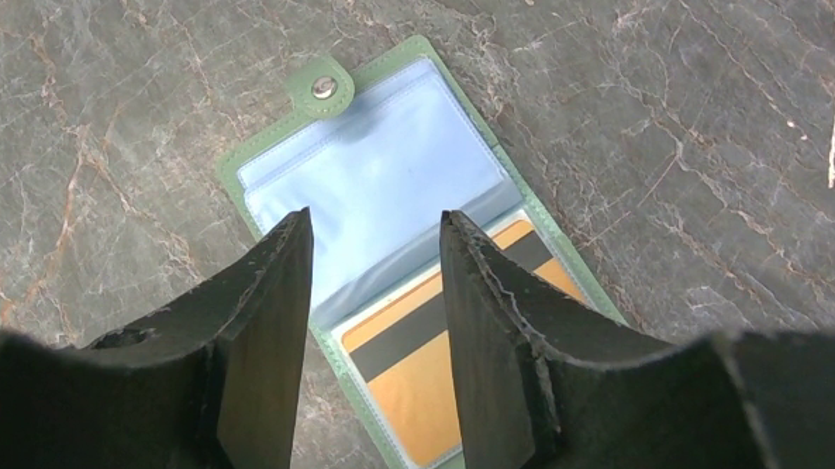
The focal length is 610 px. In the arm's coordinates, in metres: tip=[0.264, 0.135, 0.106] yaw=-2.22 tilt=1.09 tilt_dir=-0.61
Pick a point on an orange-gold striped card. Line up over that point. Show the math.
Orange-gold striped card: pixel (394, 341)
Going straight down, the gripper lands at: (393, 244)
Gap right in the picture: about 0.001 m
Gap up in the picture: about -0.037 m
Picture right, in the arm's axes = (cos(yaw), sin(yaw)) = (cos(-2.22), sin(-2.22)) = (-0.605, -0.797)
Picture up, in the arm's axes = (-sin(yaw), cos(yaw)) = (0.797, -0.605)
Move = gap right * picture right + gap up * picture up = 0.001 * (-0.605, -0.797) + (-0.037) * (0.797, -0.605) = (-0.030, 0.022) m
New position = tip + move = (0.264, 0.135) + (-0.030, 0.022) = (0.234, 0.157) m
Length of the move = sqrt((-0.030)^2 + 0.022^2) = 0.037 m
Lined up already (within 0.02 m)? 0.037 >= 0.02, so no
